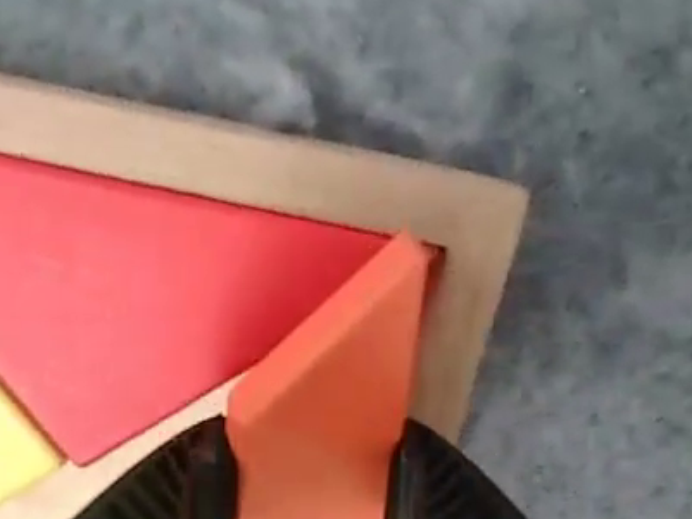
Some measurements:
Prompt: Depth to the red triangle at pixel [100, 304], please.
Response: 12.0 cm

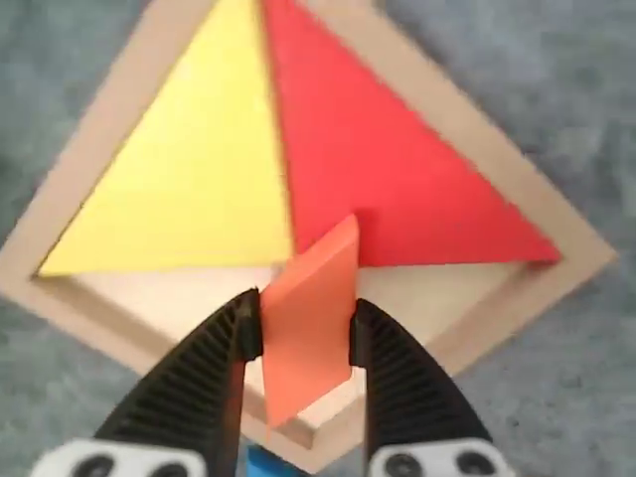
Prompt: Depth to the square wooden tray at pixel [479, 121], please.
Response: 10.6 cm

